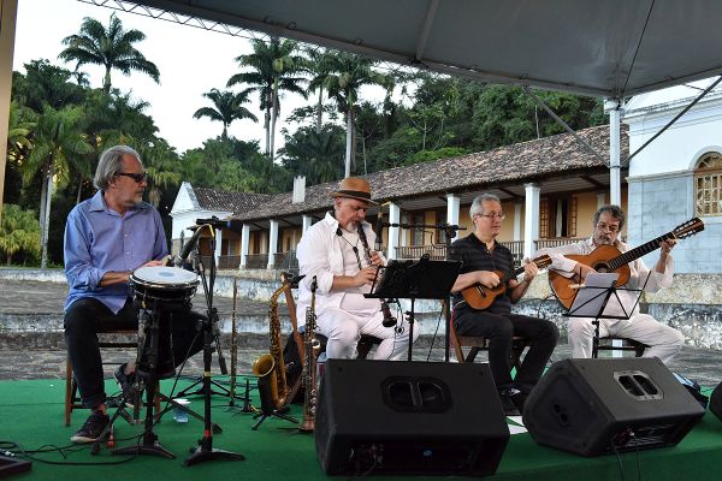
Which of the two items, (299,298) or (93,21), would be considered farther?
(93,21)

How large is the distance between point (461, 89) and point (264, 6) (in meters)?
41.9

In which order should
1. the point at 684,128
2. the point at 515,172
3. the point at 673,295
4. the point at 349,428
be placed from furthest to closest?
1. the point at 515,172
2. the point at 684,128
3. the point at 673,295
4. the point at 349,428

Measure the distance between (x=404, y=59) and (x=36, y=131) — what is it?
4584cm

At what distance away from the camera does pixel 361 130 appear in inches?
2090

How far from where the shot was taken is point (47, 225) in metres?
43.0

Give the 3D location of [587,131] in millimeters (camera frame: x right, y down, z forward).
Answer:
(7627, -3662, 23156)

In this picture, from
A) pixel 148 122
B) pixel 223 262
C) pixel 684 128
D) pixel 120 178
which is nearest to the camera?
pixel 120 178

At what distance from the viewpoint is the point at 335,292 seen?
4.72 metres

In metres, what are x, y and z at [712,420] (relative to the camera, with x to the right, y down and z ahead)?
(2.28, 1.17, 4.47)

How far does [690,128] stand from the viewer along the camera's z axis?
59.0 ft

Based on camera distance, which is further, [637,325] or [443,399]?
[637,325]

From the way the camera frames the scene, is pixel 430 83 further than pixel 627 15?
Yes

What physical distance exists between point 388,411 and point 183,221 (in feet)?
150

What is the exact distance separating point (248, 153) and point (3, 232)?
90.0ft

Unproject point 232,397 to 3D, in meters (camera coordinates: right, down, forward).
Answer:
(-0.92, 1.12, 4.92)

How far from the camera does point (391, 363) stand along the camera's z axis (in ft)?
10.6

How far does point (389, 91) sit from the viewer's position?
164 ft

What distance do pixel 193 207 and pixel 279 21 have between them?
4095 centimetres

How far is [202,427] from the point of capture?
4125 millimetres

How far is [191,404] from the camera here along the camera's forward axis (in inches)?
190

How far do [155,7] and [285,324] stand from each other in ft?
19.0

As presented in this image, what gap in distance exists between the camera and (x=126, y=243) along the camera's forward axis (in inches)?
165
